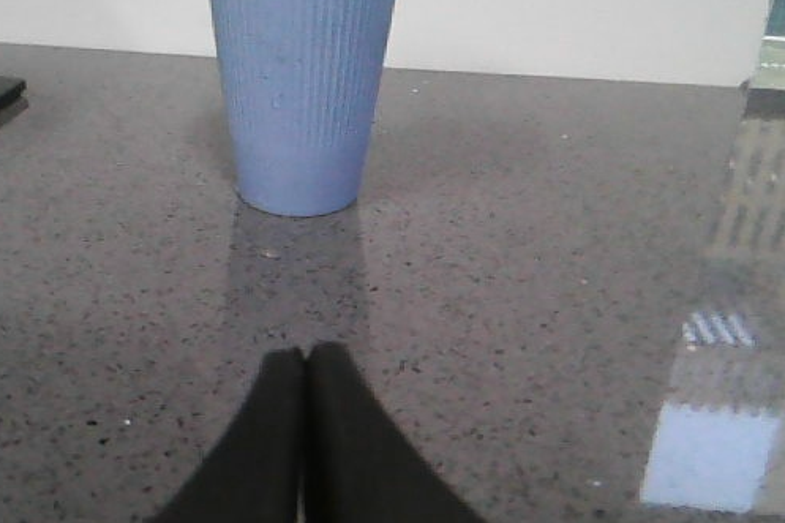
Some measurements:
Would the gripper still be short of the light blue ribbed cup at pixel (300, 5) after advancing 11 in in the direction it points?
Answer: no
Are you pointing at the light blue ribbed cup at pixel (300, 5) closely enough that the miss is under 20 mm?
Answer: no
